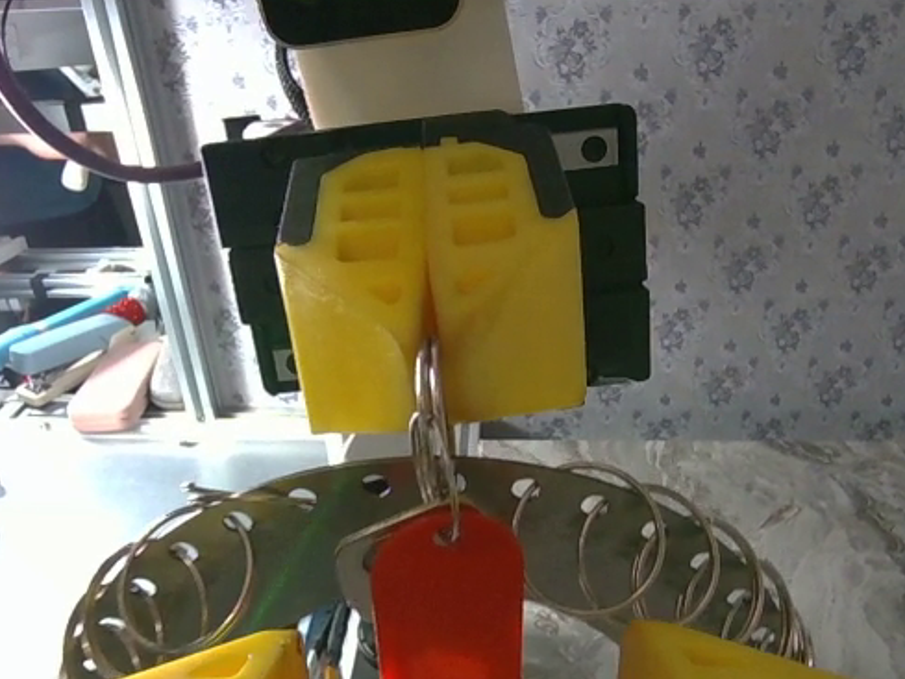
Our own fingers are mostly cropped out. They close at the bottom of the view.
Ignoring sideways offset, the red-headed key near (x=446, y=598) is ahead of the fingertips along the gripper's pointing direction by 1 cm.
